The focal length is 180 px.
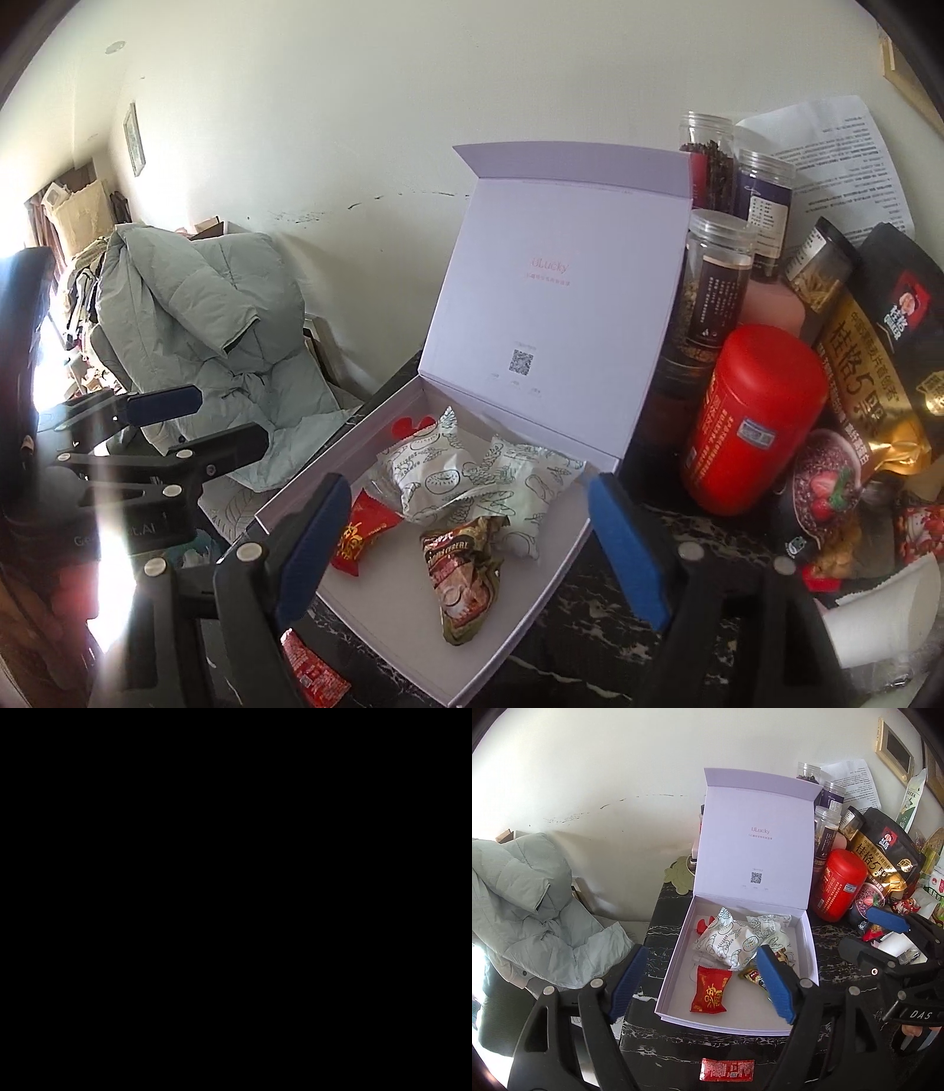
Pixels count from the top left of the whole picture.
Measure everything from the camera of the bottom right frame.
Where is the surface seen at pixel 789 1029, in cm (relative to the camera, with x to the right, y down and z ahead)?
(13.7, 20.9, 20.4)

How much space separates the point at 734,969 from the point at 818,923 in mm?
245

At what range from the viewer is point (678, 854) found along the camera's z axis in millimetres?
544

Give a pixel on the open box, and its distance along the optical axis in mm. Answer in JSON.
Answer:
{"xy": [737, 1020], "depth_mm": 225}

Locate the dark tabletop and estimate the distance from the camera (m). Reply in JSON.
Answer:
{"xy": [660, 920], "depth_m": 0.374}

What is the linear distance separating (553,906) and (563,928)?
10.1cm

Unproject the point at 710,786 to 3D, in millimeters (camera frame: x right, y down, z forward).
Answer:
(18, -226, 321)

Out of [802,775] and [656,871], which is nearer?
[802,775]

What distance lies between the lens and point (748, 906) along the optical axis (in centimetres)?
33.6

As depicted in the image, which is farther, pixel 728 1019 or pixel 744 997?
pixel 744 997

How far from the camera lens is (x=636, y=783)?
396 mm

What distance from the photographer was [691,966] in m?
0.294

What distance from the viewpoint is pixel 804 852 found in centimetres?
30.0

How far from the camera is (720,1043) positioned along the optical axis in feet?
0.661

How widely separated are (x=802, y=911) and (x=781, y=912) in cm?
4.4

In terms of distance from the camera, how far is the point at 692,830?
48.5 centimetres

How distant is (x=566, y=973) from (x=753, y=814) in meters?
0.691

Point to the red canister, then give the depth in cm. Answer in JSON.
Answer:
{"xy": [841, 885], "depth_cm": 28.7}

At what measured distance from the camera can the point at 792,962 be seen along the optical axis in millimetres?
271

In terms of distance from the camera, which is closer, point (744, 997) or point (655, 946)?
point (744, 997)
